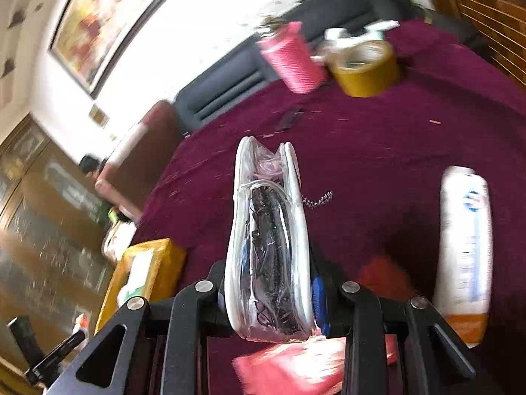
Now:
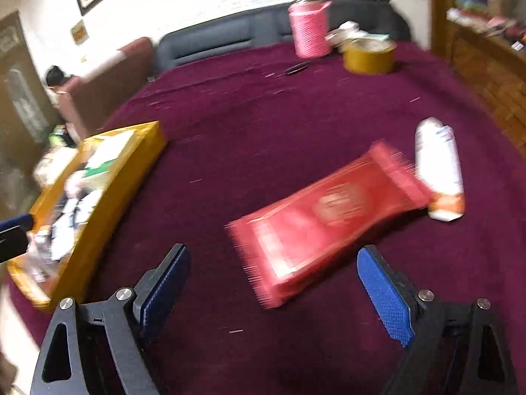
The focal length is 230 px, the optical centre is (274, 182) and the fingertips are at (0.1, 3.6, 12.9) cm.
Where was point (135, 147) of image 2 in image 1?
[156, 272]
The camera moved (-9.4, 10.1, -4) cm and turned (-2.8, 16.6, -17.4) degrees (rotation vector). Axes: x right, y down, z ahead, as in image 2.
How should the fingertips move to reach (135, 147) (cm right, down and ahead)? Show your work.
In image 1: (156, 272)
Lens distortion: too large to triangulate
Estimated depth ~ 27.8 cm
Right of the camera ~ -19.5 cm
Down from the camera ~ -4.9 cm
From the fingertips = (right, down, depth) - fingertips = (-19.5, -4.9, 27.8) - (0.1, 3.6, 12.9) = (-19.6, -8.5, 14.9) cm
If I closed now, would that point be between the fingertips? no
